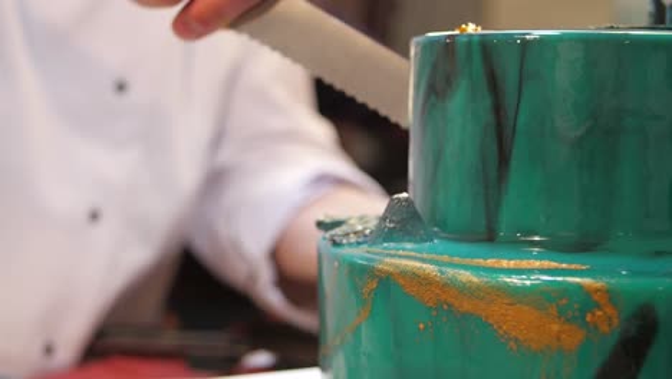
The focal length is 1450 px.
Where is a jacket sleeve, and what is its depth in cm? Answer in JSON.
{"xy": [266, 178], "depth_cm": 102.2}
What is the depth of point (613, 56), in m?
0.57
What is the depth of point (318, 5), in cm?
65.7
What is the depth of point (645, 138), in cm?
57.7
